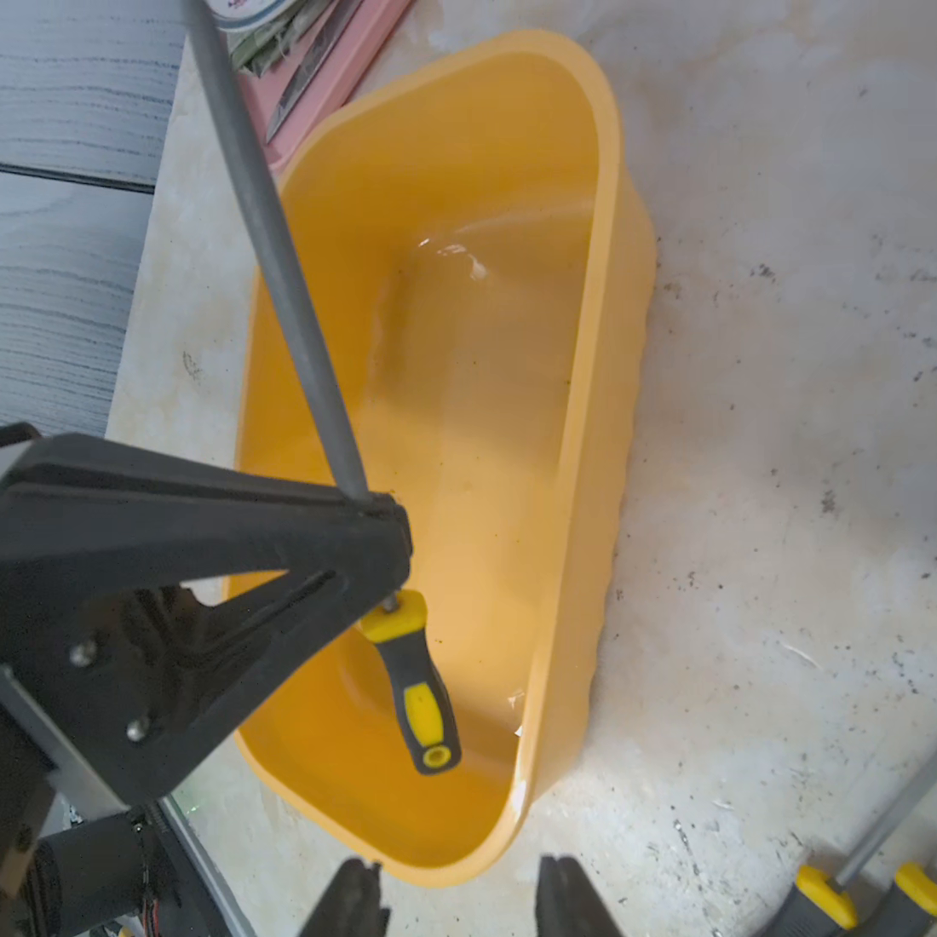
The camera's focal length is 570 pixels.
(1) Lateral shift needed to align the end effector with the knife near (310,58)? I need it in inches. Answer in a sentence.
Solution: Measured sideways from the fingers, the position of the knife near (310,58) is 3.5 inches to the left.
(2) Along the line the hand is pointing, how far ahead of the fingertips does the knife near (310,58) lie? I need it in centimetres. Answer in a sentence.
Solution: The gripper's remaining advance to be level with the knife near (310,58) is 34.2 centimetres.
